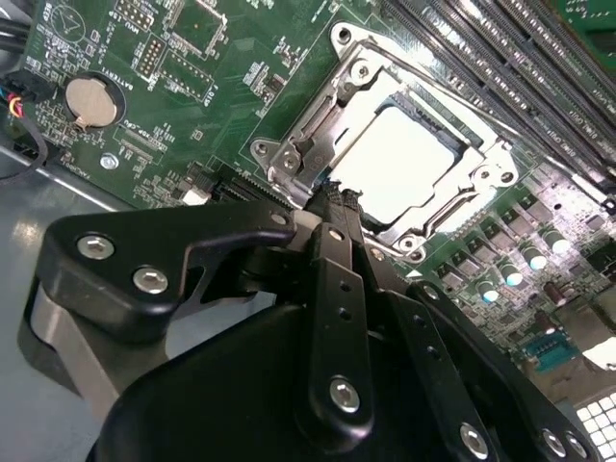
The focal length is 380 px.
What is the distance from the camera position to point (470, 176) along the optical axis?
0.167 metres

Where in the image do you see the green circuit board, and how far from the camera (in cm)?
(221, 87), 15.2 cm

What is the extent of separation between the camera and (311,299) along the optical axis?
0.086 metres

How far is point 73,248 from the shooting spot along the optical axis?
6.7 centimetres

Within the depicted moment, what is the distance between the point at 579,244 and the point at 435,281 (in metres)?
0.072

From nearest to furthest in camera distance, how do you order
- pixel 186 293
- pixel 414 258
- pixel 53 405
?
pixel 186 293 → pixel 414 258 → pixel 53 405

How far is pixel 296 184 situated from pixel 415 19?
7.7cm

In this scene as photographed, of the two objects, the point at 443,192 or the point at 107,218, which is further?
the point at 443,192

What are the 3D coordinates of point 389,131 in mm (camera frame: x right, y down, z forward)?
(33, -39, 151)

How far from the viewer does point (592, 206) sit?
17.5 centimetres

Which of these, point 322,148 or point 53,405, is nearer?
point 322,148

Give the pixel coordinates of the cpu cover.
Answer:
[318,135]

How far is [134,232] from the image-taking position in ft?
0.257

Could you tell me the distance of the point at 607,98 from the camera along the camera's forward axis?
14.7 cm

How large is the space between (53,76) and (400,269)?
0.178 m

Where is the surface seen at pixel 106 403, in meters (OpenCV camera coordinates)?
(-0.033, 0.029, 0.062)

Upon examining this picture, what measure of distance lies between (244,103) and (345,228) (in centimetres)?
6.8

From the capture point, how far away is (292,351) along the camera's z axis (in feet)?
0.247

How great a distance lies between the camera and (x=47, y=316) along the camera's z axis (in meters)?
0.070
